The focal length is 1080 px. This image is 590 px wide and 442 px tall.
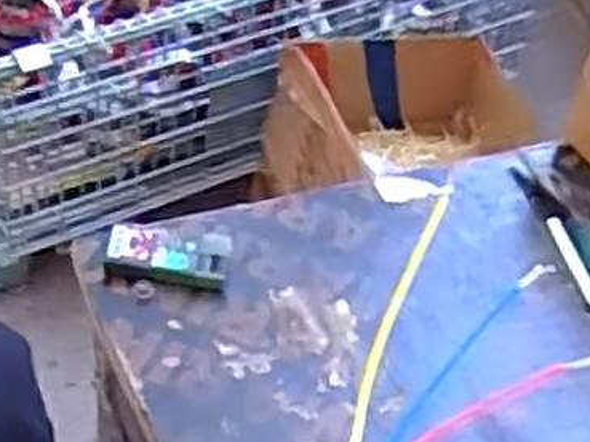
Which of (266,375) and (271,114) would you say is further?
(271,114)

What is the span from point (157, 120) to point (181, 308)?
72.0cm

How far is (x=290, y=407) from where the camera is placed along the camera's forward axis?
540 mm

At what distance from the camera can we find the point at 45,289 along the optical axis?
1337 millimetres

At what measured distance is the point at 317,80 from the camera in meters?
1.23

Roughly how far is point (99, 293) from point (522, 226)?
0.26 meters

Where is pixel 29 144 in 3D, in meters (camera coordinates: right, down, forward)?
(-0.298, -0.086, 1.190)

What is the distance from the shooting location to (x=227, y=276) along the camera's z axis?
594 millimetres

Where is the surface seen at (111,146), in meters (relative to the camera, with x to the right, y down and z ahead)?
(-0.214, -0.087, 1.244)

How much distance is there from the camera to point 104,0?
1.41 meters

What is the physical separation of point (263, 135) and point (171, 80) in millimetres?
150

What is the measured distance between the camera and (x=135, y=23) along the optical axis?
46.15 inches

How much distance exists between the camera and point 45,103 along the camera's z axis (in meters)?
1.15

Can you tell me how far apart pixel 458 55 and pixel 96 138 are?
44.4cm

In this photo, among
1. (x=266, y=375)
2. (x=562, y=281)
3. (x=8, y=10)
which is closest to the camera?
(x=266, y=375)

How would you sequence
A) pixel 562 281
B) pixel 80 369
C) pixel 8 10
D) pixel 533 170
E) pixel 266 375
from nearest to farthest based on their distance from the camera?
1. pixel 266 375
2. pixel 562 281
3. pixel 533 170
4. pixel 80 369
5. pixel 8 10

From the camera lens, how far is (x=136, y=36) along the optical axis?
1.19 metres

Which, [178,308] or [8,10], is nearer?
[178,308]

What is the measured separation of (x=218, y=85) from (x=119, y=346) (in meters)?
0.76

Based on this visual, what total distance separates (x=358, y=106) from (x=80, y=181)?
0.34 metres

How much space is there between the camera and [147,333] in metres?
0.56

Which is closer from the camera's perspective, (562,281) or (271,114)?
(562,281)

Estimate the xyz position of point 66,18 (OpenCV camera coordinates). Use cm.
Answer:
(-30.5, -27.1, 142.6)
